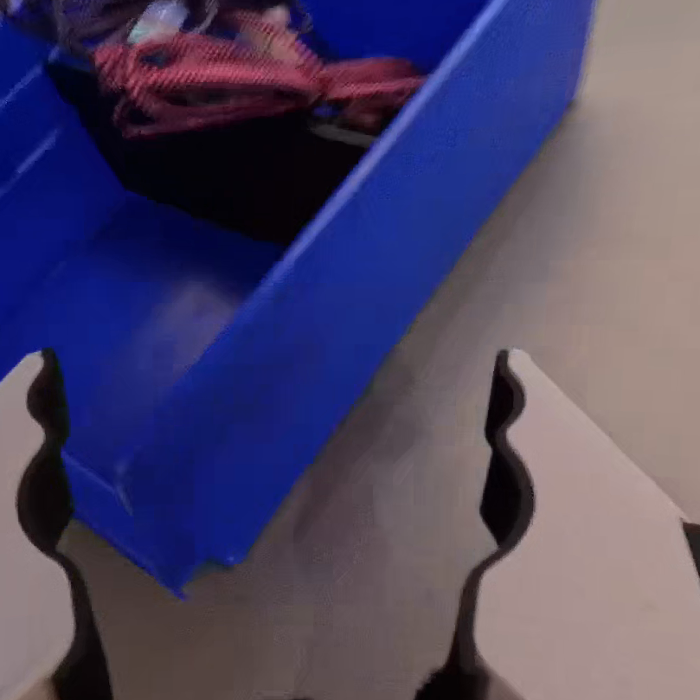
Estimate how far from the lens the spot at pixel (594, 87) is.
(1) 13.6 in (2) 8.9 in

1

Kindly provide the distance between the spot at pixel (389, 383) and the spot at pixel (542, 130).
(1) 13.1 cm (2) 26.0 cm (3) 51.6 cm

1

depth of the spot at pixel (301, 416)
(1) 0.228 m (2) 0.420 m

1

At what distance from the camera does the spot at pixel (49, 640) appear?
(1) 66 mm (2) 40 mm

1

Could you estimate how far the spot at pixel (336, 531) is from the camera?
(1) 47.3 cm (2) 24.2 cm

2

